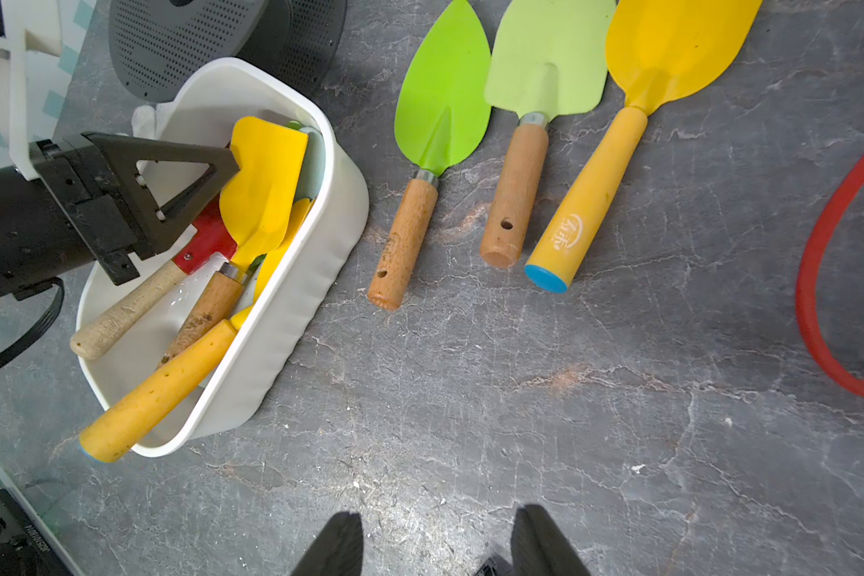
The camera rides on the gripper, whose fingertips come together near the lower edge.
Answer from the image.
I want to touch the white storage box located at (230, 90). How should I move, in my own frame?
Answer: 155 mm to the left, 109 mm up and 256 mm forward
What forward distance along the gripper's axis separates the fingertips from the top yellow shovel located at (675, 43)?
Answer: 191 mm
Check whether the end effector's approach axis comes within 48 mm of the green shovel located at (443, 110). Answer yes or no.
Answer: No
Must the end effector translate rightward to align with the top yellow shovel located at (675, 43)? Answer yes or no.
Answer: Yes
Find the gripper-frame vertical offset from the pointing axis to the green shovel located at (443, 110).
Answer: 95 mm up
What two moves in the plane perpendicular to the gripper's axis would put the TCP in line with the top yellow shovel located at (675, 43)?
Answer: 131 mm to the right and 125 mm up
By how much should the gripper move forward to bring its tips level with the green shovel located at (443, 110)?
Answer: 235 mm
